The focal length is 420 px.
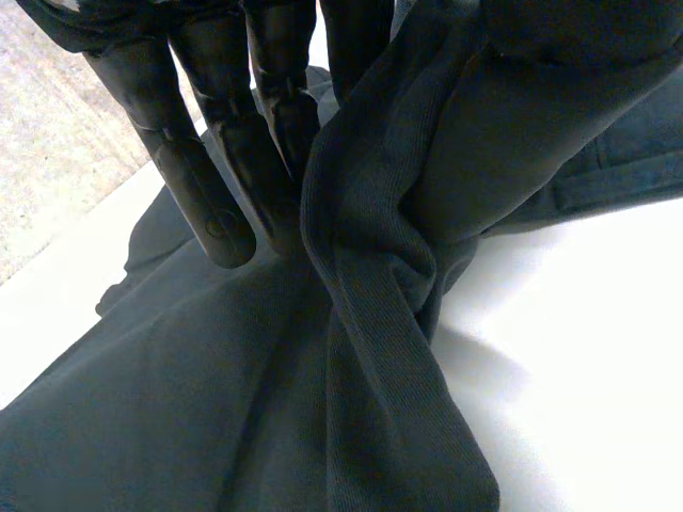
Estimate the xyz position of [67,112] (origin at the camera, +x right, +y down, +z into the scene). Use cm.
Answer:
(-37.6, -20.2, 56.8)

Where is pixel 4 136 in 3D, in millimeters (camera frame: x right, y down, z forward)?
(-433, -159, 533)

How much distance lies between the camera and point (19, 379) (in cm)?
38.2

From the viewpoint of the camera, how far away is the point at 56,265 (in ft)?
1.737

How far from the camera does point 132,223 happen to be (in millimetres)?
511

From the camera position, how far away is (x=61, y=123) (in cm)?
56.7

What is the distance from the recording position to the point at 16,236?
565 mm

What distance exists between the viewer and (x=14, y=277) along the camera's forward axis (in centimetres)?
56.2

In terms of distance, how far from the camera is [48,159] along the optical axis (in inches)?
22.34

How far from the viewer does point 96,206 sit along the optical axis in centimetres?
61.3

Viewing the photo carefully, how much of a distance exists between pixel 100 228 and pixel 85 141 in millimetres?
143

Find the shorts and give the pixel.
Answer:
(368, 287)
